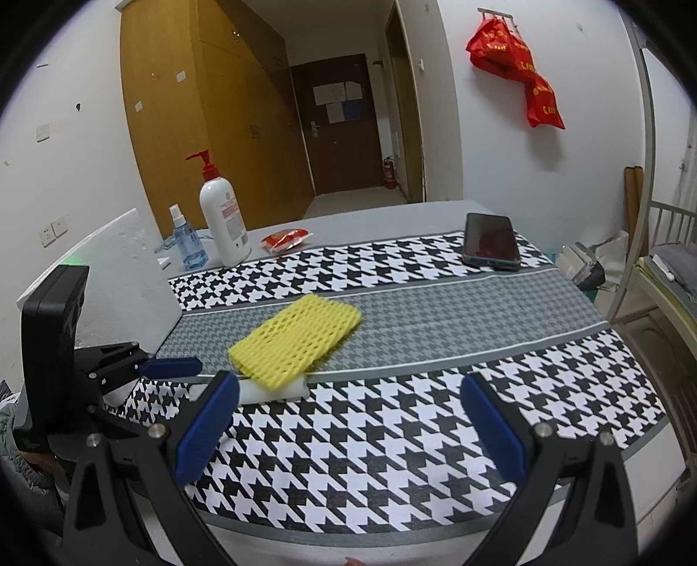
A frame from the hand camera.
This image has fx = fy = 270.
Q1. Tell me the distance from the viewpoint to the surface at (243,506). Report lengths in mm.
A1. The surface at (243,506) sits about 123 mm away.

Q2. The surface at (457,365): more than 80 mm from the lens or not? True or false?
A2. True.

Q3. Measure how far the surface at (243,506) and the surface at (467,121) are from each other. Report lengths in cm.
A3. approx 140.6 cm

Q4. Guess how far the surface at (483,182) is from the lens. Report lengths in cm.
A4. Roughly 112.6 cm.

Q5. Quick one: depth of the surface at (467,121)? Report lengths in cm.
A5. About 95.5 cm.

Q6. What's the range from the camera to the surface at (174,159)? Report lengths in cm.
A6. 116.7 cm, roughly.

